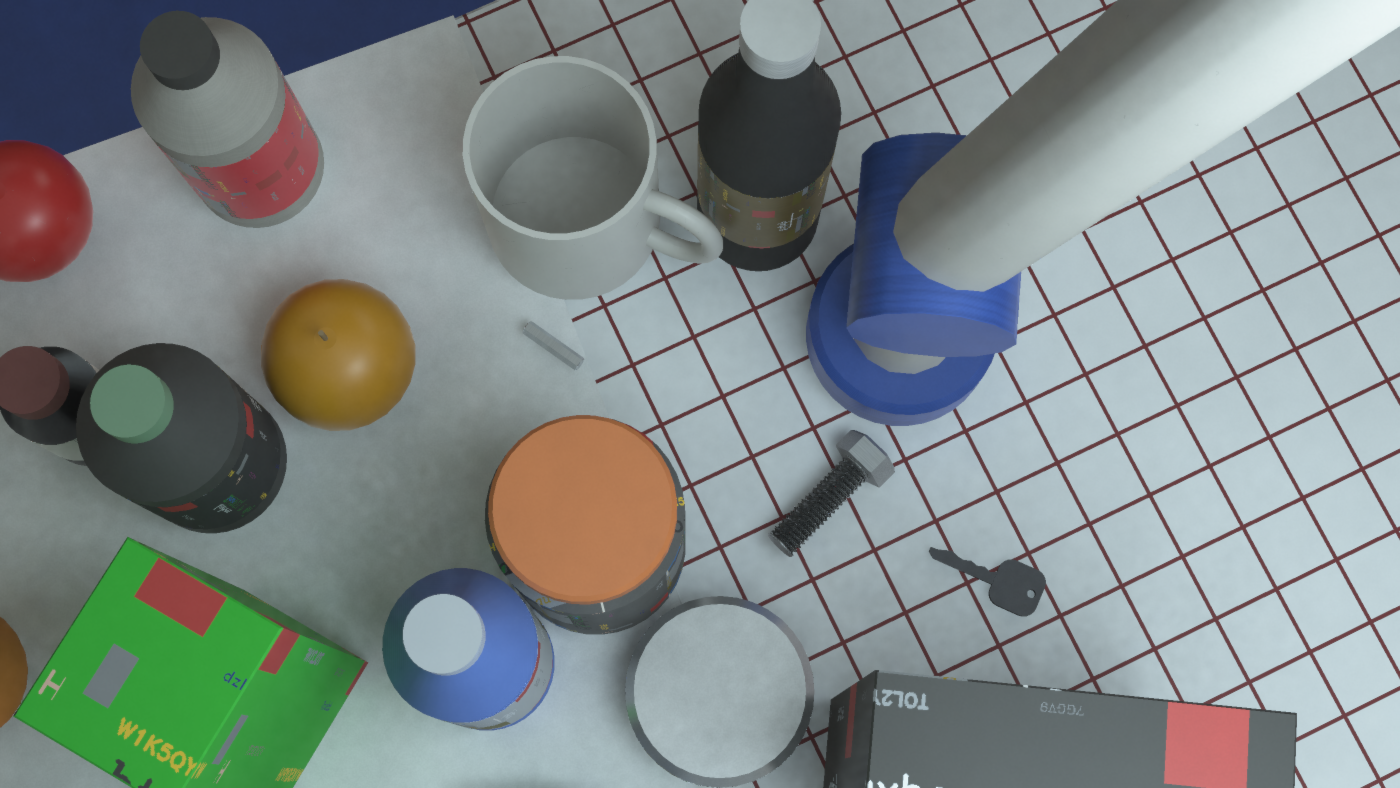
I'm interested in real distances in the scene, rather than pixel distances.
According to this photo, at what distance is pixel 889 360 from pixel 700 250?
0.10 meters

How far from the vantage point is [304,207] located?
0.92m

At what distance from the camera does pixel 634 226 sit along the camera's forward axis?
2.764ft

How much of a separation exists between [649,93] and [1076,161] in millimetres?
385

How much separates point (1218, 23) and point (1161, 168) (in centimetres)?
8.9

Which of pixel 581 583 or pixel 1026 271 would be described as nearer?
pixel 581 583

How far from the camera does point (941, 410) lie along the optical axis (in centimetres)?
87.5

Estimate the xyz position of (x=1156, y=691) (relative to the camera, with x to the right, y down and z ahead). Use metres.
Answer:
(0.213, 0.139, 0.873)

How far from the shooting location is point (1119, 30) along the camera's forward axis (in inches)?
21.13

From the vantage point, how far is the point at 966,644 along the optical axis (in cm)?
87.7

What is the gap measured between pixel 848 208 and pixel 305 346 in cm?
27.2

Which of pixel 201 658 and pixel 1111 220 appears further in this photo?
pixel 1111 220

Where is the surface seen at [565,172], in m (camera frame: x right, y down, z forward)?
(-0.066, -0.109, 0.919)

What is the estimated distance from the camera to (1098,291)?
91.3cm

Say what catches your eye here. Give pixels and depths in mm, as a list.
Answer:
- bottle [768, 137]: 756 mm
- jar [588, 523]: 758 mm

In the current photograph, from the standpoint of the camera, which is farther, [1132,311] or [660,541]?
[1132,311]

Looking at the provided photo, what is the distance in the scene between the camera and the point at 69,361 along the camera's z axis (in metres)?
0.83

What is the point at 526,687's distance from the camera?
775mm
